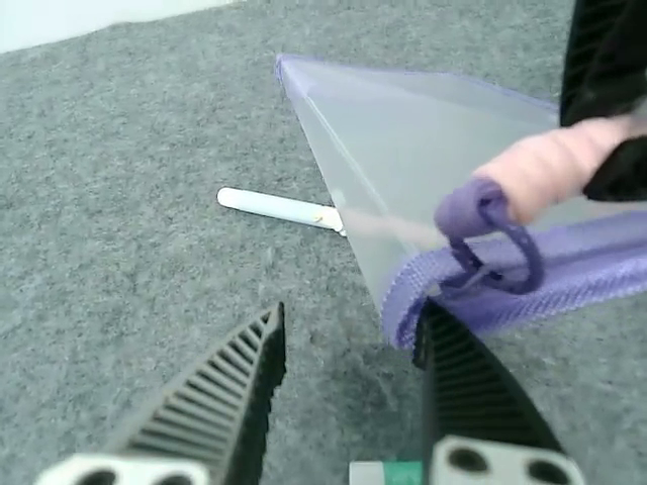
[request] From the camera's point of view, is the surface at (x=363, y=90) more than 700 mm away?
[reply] no
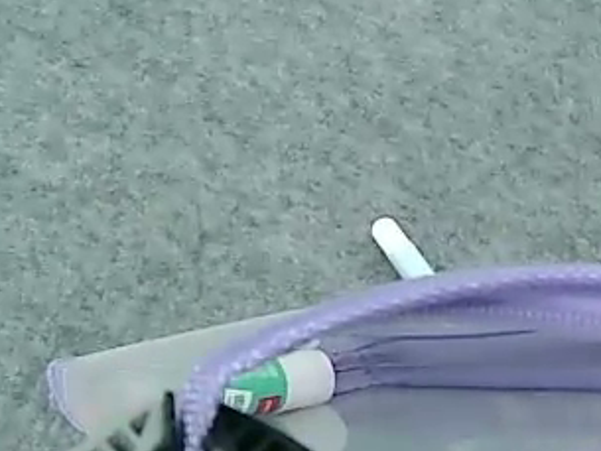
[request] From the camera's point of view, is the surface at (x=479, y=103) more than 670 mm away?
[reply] no
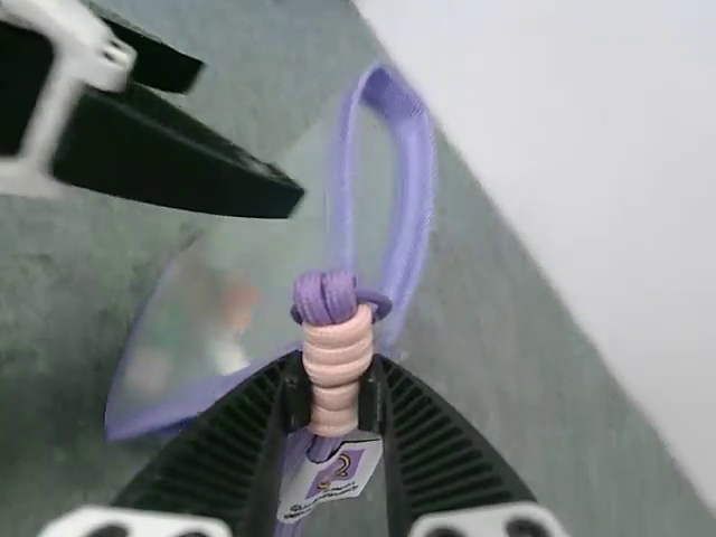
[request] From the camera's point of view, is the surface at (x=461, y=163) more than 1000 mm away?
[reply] no
